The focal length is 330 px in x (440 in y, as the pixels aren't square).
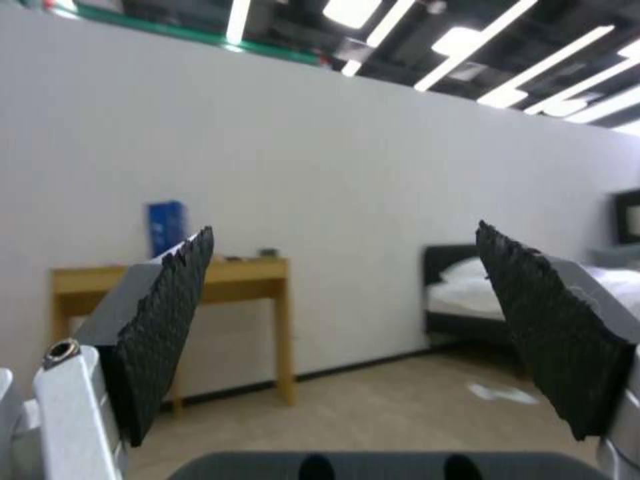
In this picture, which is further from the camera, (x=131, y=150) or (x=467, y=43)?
(x=467, y=43)

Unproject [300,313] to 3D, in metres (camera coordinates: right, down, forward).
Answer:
(-0.172, 0.464, 2.744)

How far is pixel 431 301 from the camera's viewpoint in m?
3.182

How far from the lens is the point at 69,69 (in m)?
2.229

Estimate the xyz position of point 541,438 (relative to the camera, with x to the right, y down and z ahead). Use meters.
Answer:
(1.083, 0.732, 1.577)

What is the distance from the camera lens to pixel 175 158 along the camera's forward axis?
246.5 centimetres

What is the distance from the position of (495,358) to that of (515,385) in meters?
0.664

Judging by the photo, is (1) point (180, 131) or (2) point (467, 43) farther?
(2) point (467, 43)

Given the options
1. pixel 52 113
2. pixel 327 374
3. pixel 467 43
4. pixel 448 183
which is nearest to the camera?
pixel 52 113

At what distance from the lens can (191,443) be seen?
1.810 m

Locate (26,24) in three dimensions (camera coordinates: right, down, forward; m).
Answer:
(-1.957, -1.073, 2.154)

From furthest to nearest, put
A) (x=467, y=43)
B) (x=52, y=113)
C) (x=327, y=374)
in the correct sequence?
1. (x=467, y=43)
2. (x=327, y=374)
3. (x=52, y=113)

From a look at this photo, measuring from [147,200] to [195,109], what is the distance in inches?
25.68

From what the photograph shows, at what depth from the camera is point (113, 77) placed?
233.9 centimetres

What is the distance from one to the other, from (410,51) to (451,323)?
4.026 m

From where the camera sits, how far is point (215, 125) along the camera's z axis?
261.0 cm

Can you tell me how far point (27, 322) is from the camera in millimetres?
2005

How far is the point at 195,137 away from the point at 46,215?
1.036m

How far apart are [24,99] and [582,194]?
605.0 cm

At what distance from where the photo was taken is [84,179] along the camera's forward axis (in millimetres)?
2210

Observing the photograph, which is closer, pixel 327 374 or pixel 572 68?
pixel 327 374

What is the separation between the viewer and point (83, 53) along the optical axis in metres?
2.271

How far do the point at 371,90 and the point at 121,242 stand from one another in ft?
7.940
